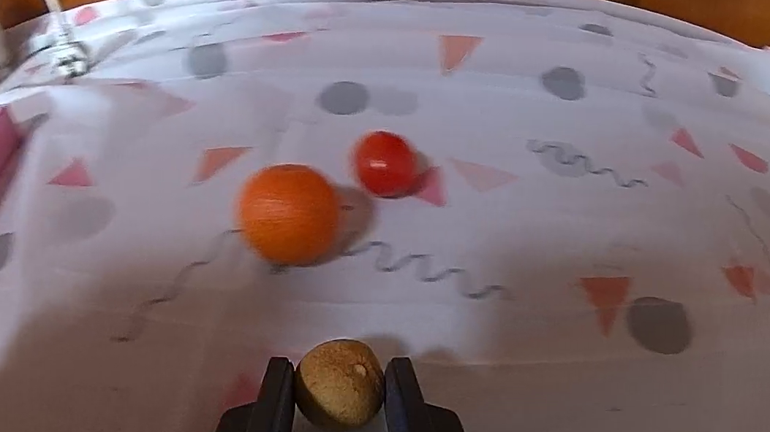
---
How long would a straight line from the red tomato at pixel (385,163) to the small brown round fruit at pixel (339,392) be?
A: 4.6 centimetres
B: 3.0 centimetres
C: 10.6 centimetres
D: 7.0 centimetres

C

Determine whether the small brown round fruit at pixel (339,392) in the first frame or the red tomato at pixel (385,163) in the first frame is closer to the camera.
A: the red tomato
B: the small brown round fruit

B

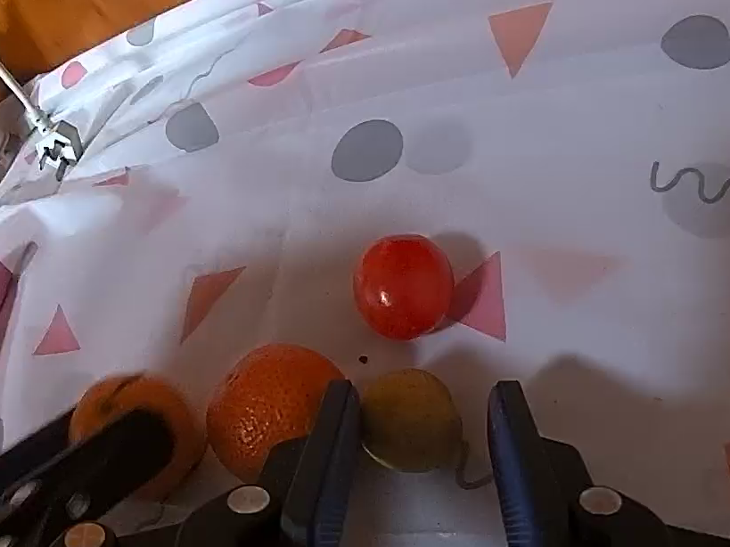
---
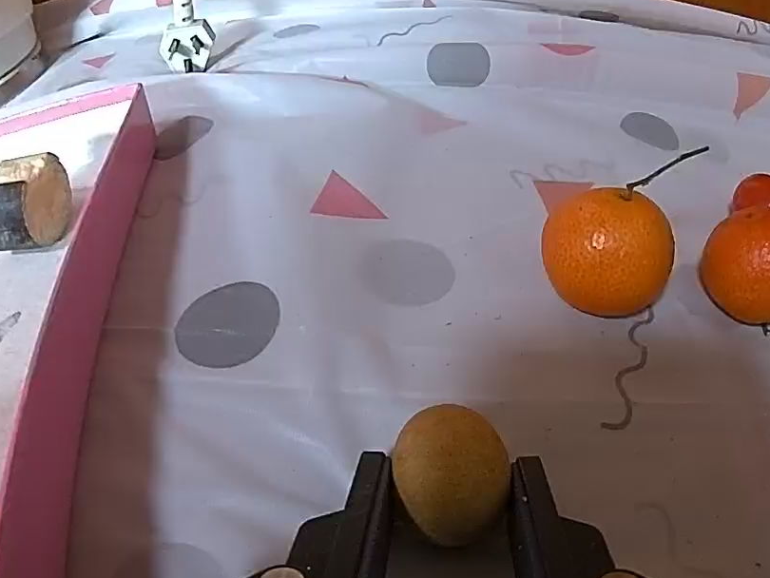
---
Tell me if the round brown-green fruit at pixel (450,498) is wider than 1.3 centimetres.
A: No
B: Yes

B

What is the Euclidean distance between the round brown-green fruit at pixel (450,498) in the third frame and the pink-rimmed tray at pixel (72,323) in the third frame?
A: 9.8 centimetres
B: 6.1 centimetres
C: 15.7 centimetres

A

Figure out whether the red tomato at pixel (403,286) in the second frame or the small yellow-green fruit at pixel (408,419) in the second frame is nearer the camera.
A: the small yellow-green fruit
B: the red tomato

A

